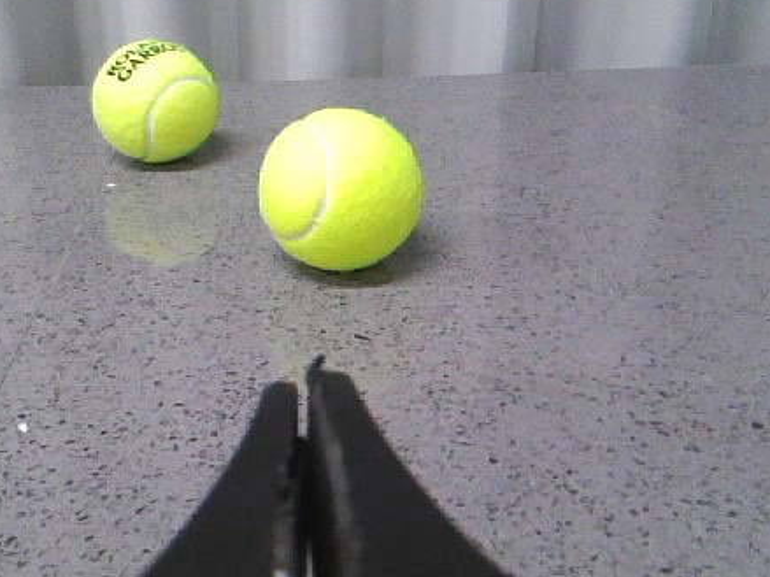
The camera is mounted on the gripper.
For a two-finger grasp, how wide is the ball at (342, 190) (cm)?
6.5

For this image, determine the depth of the ball at (342, 190). Answer in cm.
32.5

